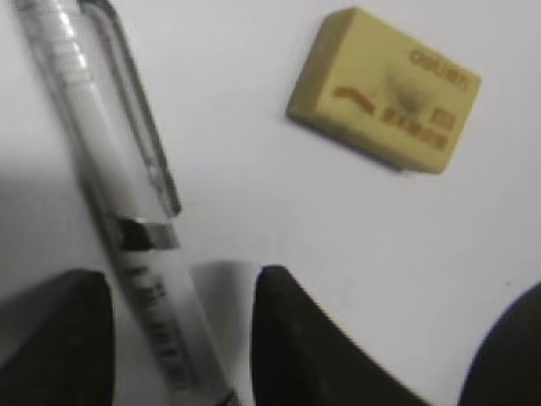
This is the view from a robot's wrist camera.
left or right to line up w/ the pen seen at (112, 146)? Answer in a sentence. The pen seen at (112, 146) lies to the gripper's left.
